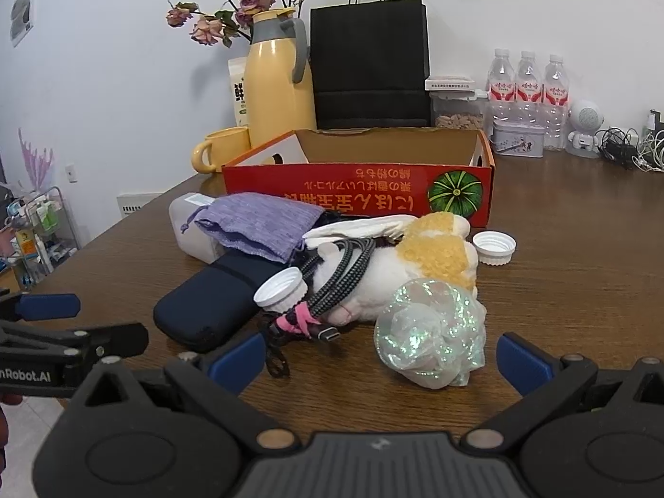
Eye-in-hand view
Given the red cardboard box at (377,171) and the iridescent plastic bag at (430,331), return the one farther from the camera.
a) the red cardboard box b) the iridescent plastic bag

a)

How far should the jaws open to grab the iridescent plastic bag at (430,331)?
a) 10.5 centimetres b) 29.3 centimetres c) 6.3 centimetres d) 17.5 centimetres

c)

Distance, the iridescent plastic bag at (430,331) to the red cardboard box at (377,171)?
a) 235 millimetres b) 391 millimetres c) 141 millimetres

a)

